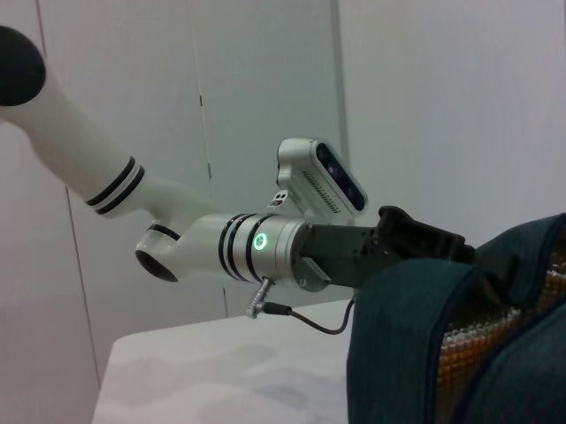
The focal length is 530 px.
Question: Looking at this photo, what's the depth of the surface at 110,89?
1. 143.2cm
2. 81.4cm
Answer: 1.

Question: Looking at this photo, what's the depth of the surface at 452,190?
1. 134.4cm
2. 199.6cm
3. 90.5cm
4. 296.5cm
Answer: 3.

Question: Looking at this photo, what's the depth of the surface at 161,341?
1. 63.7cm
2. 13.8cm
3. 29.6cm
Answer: 1.

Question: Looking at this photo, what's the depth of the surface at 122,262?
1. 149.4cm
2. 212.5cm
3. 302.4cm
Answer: 1.

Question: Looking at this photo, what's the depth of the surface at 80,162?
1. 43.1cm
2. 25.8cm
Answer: 1.

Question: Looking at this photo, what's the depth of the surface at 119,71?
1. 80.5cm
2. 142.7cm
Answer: 2.

